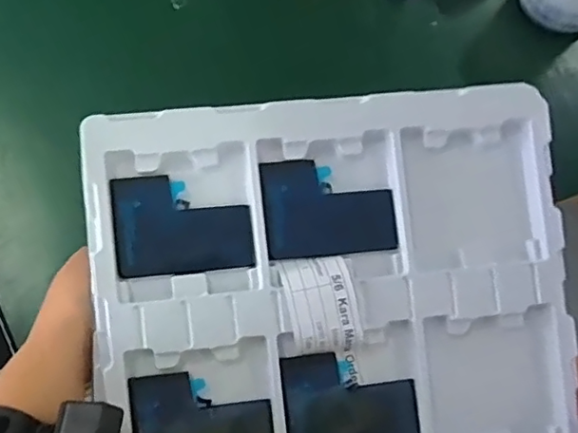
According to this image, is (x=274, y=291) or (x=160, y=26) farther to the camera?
(x=160, y=26)

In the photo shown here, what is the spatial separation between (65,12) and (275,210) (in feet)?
1.454

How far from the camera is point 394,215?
0.407 m

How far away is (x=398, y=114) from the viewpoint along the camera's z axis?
0.410 meters

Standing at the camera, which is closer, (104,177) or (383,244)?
(104,177)

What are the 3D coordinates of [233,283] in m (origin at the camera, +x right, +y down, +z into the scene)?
(-0.038, 0.045, 0.377)

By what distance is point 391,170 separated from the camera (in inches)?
16.08

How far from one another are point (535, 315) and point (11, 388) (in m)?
0.353

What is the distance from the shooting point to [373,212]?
408 millimetres

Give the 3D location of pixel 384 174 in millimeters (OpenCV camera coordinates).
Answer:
(65, -29, 410)

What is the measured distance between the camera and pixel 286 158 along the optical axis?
0.394m

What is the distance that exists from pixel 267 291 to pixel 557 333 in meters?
0.206

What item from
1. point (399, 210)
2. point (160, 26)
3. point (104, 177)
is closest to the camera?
point (104, 177)

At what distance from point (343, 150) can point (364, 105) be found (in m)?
0.033

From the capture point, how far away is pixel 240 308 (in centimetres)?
36.8

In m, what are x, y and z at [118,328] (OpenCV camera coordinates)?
(-0.110, 0.072, 0.351)

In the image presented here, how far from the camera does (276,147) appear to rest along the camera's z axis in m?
0.391

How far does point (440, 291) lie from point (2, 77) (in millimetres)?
525

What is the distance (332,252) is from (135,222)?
135mm

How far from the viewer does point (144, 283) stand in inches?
14.38

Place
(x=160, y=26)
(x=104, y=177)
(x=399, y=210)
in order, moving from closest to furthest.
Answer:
(x=104, y=177), (x=399, y=210), (x=160, y=26)

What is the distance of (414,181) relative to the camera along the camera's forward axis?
41.2 centimetres
